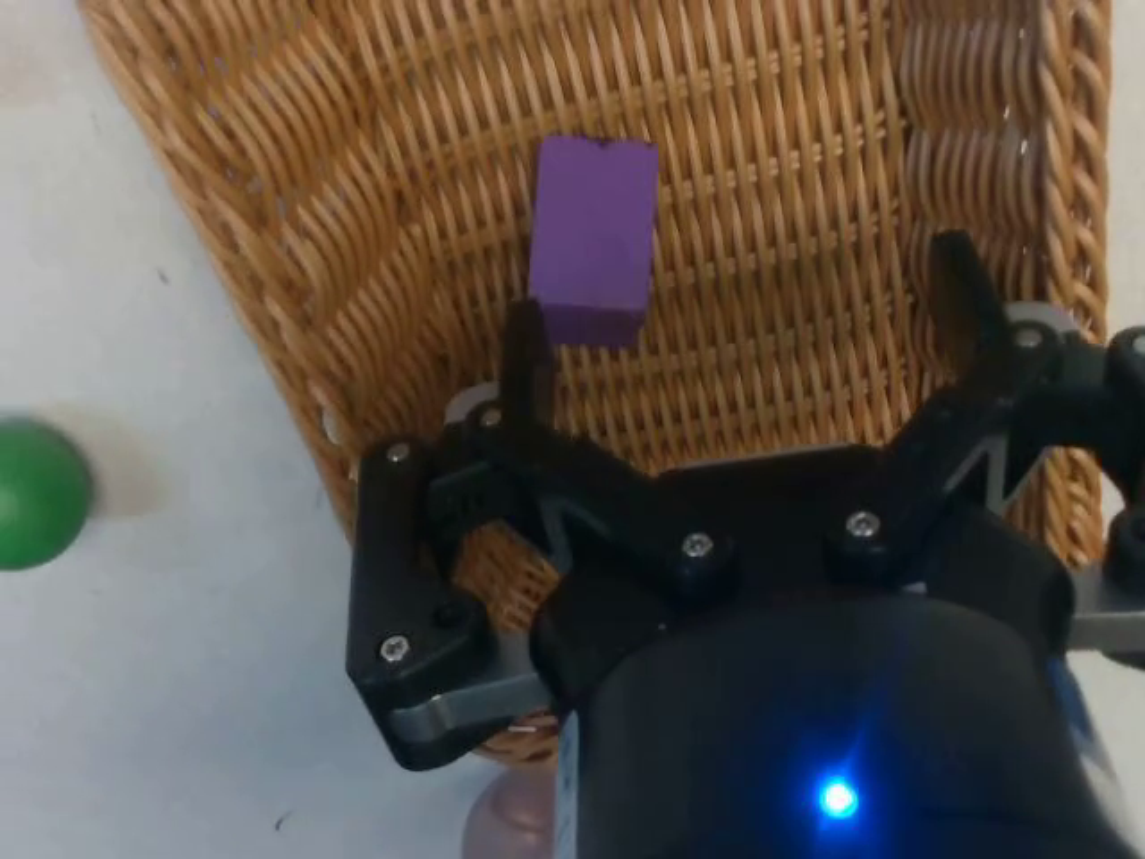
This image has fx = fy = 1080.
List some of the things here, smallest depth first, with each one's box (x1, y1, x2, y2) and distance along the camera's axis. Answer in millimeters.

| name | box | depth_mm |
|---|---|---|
| wicker basket | [82, 0, 1111, 523] | 260 |
| purple rectangular block | [530, 136, 658, 347] | 266 |
| green ball | [0, 419, 95, 571] | 314 |
| pink round object | [462, 770, 555, 859] | 434 |

